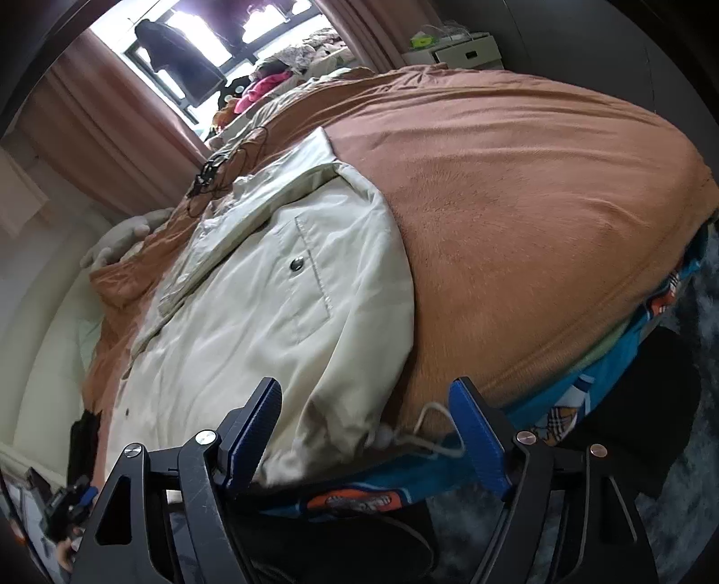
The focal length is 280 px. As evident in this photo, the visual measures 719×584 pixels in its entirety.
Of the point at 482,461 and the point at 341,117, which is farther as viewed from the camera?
the point at 341,117

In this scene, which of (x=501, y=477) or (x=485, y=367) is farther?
(x=485, y=367)

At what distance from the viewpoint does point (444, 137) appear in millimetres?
255

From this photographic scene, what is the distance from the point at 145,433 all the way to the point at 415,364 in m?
0.34

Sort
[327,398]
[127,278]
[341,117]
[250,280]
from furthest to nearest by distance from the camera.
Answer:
[127,278] > [341,117] > [250,280] > [327,398]

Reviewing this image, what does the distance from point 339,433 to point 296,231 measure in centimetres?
20.1

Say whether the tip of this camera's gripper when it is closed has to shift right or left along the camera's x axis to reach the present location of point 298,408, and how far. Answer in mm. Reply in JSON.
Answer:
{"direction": "left", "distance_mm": 35}

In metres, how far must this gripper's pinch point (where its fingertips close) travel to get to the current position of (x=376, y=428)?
0.02

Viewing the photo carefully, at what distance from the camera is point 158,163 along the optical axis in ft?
3.92

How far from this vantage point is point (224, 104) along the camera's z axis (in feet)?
5.13

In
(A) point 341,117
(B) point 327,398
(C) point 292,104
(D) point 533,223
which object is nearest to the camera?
(B) point 327,398

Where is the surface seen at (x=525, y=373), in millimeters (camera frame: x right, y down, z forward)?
(89, 35, 131)

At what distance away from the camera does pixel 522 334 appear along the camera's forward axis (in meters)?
0.14

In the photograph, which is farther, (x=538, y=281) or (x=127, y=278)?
(x=127, y=278)

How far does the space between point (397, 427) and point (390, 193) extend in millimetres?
203

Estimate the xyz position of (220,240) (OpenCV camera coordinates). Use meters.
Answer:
(-0.231, -0.113, 0.399)

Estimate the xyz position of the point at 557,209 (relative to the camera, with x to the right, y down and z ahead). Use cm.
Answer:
(13.2, -6.9, 14.6)

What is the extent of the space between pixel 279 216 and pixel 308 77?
61.39 inches

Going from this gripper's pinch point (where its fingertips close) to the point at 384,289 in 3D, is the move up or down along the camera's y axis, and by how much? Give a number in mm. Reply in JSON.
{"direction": "up", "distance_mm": 48}

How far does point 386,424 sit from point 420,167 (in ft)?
0.76

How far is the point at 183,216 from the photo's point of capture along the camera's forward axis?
0.82 metres

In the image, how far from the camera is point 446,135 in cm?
25.5

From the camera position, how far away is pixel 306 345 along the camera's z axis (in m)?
0.16

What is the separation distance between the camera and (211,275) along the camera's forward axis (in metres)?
0.39

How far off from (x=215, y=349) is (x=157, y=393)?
13.6 centimetres

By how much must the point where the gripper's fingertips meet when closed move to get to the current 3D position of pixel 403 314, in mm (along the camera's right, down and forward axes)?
(21, -34, 23)

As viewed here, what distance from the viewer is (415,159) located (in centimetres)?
25.5
